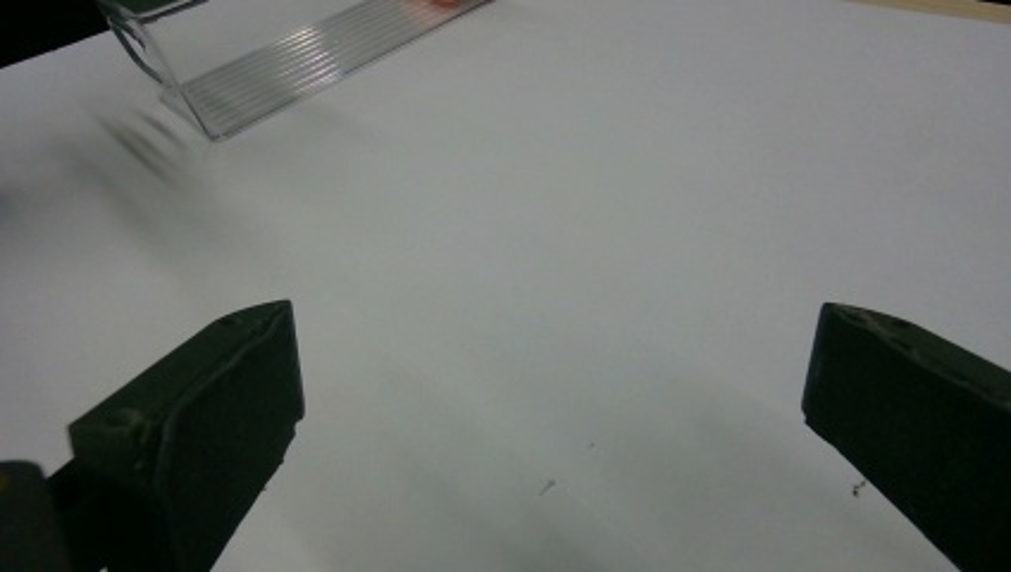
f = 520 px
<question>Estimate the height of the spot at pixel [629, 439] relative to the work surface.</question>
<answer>About 0.000 m</answer>
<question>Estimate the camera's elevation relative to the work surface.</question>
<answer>About 0.159 m</answer>
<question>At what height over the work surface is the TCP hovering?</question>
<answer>About 0.069 m</answer>
